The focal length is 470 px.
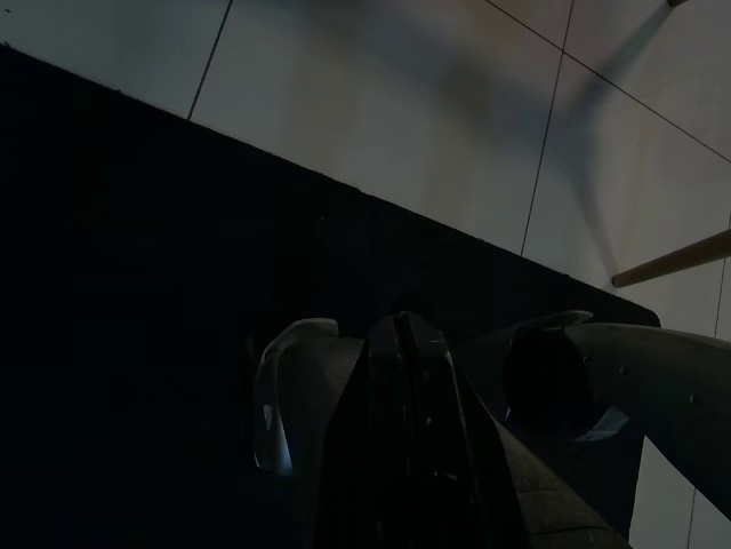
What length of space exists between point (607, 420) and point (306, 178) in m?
0.37

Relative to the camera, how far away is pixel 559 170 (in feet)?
2.73

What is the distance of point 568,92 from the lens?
0.86 meters

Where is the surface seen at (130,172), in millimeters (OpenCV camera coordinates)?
(-231, -103, 439)

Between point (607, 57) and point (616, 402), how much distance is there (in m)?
0.84

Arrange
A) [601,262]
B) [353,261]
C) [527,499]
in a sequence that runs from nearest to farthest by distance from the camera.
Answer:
[527,499] < [353,261] < [601,262]

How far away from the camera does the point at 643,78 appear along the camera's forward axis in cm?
92.9

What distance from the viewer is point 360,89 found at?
2.118ft

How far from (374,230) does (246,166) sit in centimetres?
16.1

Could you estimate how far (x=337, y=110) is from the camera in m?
0.62

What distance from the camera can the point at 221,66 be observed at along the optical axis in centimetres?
54.7

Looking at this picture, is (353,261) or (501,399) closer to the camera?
(501,399)

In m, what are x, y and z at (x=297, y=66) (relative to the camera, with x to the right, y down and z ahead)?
(-0.099, -0.275, 0.599)

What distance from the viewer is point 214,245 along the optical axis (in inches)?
18.40

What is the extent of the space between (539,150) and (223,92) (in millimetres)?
546

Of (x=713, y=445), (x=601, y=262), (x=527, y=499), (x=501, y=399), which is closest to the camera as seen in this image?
(x=527, y=499)

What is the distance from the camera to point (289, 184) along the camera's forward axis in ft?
1.67

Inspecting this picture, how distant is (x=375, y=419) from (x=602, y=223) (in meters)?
0.90

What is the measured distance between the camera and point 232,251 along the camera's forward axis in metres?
0.47

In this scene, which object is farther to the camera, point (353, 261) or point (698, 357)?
point (353, 261)

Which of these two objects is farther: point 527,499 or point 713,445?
point 713,445

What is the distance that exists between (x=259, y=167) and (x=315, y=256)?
0.368ft

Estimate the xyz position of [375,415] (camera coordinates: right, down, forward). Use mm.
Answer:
(0, 21, 74)
